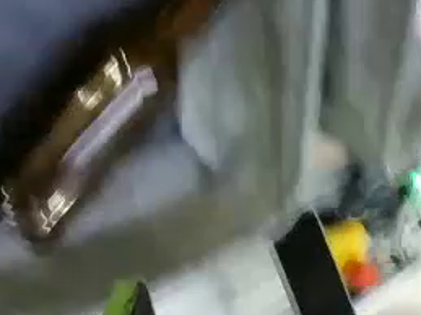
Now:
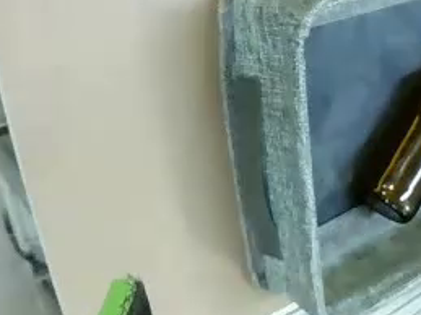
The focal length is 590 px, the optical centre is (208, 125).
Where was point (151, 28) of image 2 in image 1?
out of view
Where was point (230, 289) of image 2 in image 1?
out of view
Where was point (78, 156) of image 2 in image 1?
out of view
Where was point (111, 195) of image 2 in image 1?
out of view
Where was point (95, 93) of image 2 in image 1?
out of view
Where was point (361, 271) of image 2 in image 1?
out of view
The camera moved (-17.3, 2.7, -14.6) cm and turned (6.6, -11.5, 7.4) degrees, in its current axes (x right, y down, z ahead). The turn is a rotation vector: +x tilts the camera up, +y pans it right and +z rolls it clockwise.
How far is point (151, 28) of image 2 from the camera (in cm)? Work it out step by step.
Same point in image 1: out of view, so can't triangulate
Depth ≈ 36.1 cm
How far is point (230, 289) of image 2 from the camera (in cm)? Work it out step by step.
Same point in image 1: out of view, so can't triangulate
Depth ≈ 42.8 cm
